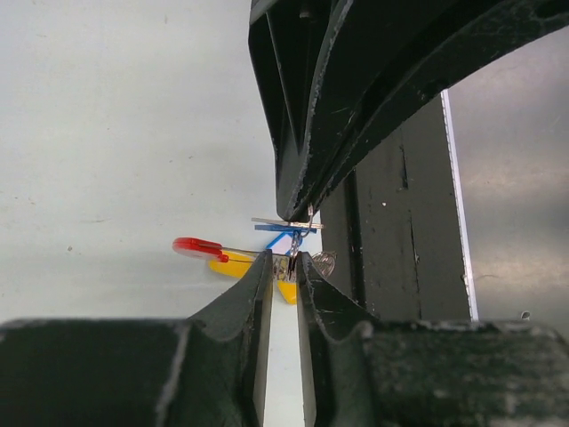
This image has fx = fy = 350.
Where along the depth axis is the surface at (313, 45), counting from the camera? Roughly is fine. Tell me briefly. From where the picture was taken, the surface at (313, 45) is about 11 centimetres away.
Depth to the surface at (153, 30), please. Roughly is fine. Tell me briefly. The depth of the surface at (153, 30) is 38 centimetres.
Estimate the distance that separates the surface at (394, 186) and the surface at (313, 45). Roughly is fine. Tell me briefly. The straight-line distance between the surface at (394, 186) and the surface at (313, 45) is 30 centimetres.
